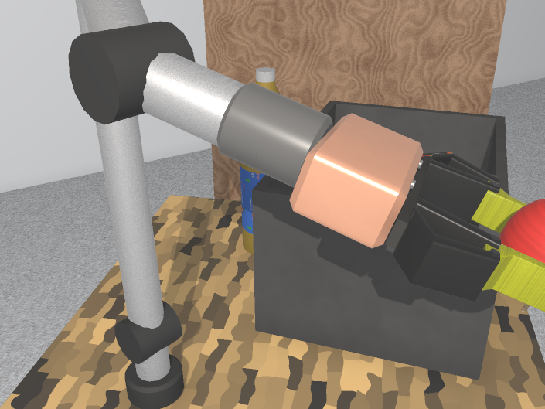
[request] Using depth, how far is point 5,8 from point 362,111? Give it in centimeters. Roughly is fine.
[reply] 216 centimetres.
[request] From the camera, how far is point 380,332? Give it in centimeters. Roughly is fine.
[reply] 74 centimetres.
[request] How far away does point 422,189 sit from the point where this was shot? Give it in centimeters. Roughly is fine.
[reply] 35 centimetres.
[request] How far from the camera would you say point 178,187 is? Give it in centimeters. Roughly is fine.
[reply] 290 centimetres.
